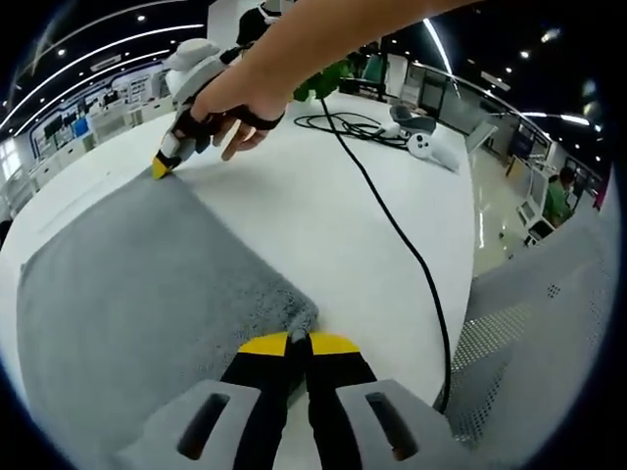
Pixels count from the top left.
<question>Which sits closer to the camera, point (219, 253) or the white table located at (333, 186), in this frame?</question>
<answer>Point (219, 253)</answer>
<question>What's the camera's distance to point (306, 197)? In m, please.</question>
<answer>Roughly 0.237 m</answer>
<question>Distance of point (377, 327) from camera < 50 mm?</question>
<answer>No</answer>
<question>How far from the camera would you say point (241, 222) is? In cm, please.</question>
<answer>Roughly 19.7 cm</answer>
